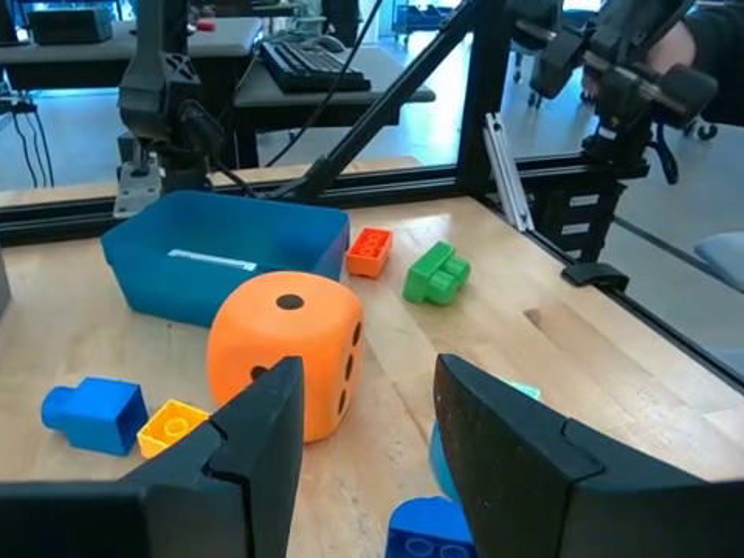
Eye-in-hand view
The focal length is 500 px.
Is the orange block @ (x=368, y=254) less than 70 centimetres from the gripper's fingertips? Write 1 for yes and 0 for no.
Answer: 1
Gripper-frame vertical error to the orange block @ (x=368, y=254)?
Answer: down 8.2 centimetres
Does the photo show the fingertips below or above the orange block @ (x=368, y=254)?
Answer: below
